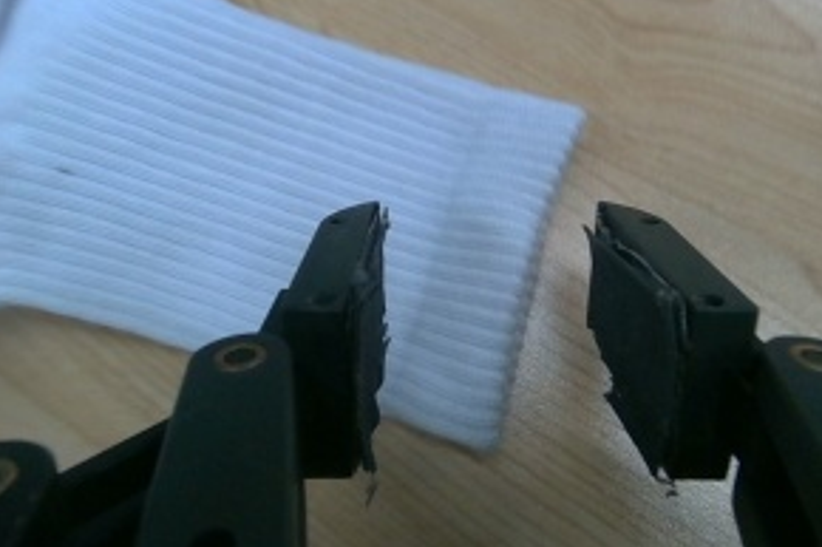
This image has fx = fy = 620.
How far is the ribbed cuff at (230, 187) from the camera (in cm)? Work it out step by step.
Actual size ≈ 11.3 cm
Edges: (21, 123), (531, 280)
Size in the image = √((531 − 21)² + (280 − 123)²) = 534 px
Distance = focal length × actual size ÷ size in the image = 620 × 11.3 ÷ 534 = 13.1 cm
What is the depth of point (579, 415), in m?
0.116
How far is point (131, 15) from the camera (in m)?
0.141
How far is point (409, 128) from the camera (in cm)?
13.7
